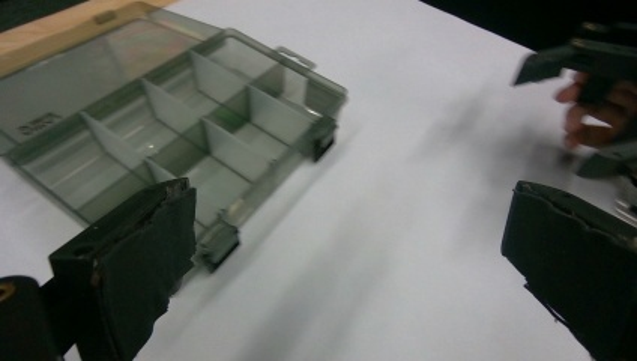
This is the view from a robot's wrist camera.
Query: Can you tell how far point (430, 71) is from the camera, in centimetres? Round it. Just the number.
Result: 37
Query: Can you tell how far point (433, 118) is from the camera, in centimetres? Round it. Just the number.
Result: 32
Query: Can you tell how far point (562, 94) is from the camera, in centimetres? Round it. Just the number.
Result: 27
Query: Can you tell how far point (353, 327) is from the camera, in centimetres? Round it. Just the number.
Result: 20
Query: Can you tell how far point (425, 276) is from the camera, in centimetres? Round it. Just the number.
Result: 23
Query: Can you tell how far point (457, 268) is from the camera, in centimetres? Round it. Just the number.
Result: 24
Query: what is distance of point (209, 122) to the camera
Give it in centimetres. Round it. Just the number.
Result: 23
